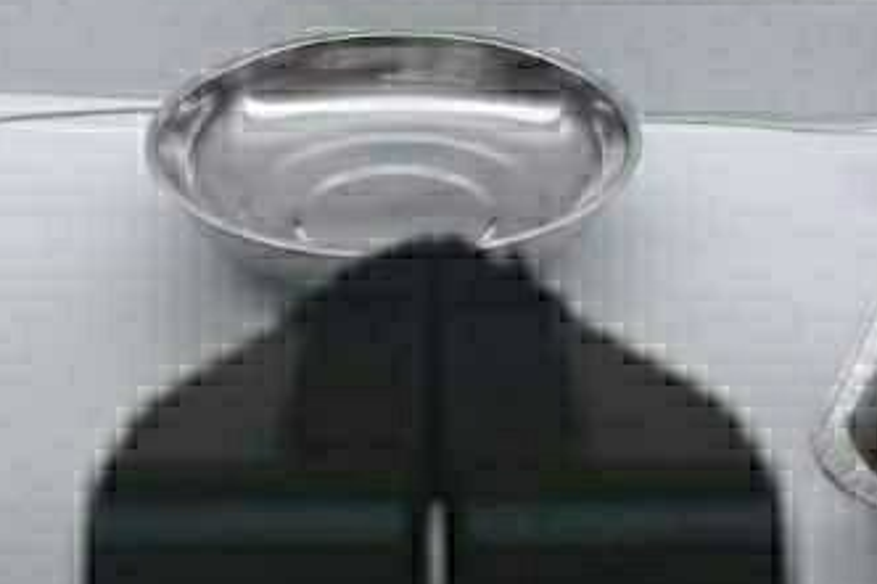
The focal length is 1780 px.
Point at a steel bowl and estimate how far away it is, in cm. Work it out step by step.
Position in the image: (394, 144)
Endpoints: (164, 183), (625, 106)
Span in the image = √((625 − 164)² + (183 − 106)²) = 467 px
Actual span ≈ 26.2 cm
Distance = focal length × actual span / span in the image = 1780 × 26.2 / 467 = 99.9 cm
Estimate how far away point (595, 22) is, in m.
1.076
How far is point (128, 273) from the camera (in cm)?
94.7
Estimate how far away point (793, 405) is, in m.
0.844
